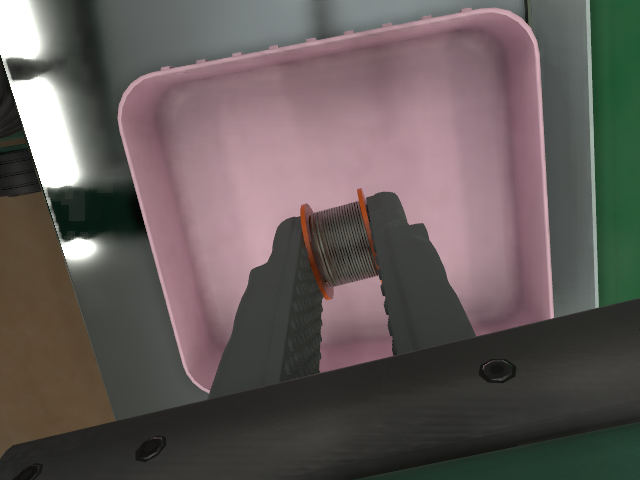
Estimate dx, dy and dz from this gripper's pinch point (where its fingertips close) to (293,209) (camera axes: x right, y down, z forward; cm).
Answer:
(-2.3, -1.4, 6.9)

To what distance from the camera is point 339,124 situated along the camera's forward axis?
24.1 centimetres

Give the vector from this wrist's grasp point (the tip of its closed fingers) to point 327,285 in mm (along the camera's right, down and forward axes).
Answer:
(-6, 18, -12)

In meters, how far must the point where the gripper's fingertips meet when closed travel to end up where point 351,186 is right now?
0.069

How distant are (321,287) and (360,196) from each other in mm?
33

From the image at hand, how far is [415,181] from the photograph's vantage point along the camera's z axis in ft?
0.808

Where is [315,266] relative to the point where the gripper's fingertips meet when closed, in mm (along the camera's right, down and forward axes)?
(-10, 11, -23)

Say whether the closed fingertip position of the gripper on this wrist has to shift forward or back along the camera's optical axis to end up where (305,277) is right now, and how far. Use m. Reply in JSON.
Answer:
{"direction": "back", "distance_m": 0.038}

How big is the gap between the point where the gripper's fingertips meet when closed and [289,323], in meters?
0.074

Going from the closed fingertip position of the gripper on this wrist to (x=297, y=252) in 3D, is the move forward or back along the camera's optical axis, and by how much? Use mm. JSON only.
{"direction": "back", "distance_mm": 34}

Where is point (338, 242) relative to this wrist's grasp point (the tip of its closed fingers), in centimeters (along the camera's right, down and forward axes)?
(-0.3, 0.3, -2.0)

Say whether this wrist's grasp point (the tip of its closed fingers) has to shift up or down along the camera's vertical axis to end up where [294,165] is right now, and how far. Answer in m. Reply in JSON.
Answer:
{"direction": "up", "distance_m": 0.035}

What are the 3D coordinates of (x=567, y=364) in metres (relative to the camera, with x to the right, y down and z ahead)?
(0.031, 0.016, 0.063)

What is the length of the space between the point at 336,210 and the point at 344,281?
25 millimetres

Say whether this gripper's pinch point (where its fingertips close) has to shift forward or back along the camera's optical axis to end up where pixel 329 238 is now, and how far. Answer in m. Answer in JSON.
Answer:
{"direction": "back", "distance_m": 0.019}

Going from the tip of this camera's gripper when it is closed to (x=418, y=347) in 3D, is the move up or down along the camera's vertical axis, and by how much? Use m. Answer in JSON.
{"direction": "down", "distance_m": 0.022}

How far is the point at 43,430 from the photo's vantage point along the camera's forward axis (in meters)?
1.183

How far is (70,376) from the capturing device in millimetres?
1137

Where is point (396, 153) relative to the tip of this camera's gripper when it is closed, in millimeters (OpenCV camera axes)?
(29, -40, 58)

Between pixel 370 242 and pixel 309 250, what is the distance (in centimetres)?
2.0
